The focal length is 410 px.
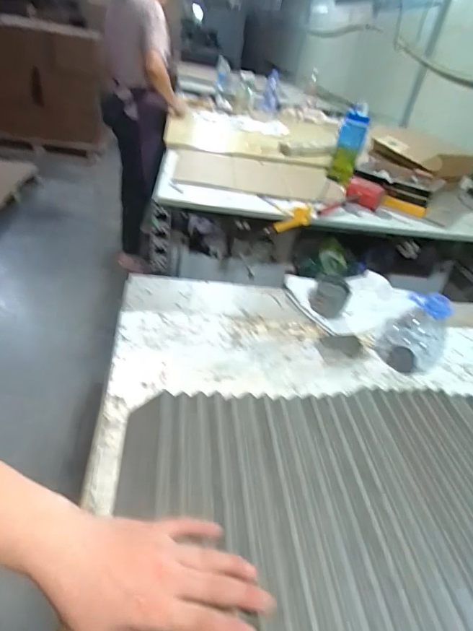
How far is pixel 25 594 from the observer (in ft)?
3.135

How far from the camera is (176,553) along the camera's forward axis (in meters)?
0.314

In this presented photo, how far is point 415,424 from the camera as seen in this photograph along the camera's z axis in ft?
1.642

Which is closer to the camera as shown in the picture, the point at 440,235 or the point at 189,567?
the point at 189,567

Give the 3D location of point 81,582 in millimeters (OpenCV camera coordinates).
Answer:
(-106, 184, 279)

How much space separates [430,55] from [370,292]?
1.973 meters

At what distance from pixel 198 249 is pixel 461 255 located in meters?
1.110

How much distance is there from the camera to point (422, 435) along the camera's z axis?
0.490 metres

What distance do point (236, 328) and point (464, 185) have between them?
150.9cm

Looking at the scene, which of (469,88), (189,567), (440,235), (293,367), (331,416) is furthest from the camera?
(469,88)

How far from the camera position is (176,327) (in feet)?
2.202

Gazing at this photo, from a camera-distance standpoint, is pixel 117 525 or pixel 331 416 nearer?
pixel 117 525

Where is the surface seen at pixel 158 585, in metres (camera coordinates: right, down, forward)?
(-0.056, 0.195, 0.292)

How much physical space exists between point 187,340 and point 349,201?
1041mm

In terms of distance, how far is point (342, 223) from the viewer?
1.341m

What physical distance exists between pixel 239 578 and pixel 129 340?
39.7 cm

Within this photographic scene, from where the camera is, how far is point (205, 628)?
28.9cm

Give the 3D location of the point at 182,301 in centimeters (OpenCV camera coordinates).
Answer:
(-10.0, -2.6, 74.2)

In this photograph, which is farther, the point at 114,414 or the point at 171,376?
the point at 171,376

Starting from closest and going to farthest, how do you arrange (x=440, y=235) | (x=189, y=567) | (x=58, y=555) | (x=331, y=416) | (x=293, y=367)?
(x=58, y=555)
(x=189, y=567)
(x=331, y=416)
(x=293, y=367)
(x=440, y=235)

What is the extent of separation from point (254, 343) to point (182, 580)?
0.410 m

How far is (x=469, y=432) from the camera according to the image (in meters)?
0.511

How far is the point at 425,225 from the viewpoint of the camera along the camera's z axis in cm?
138.5
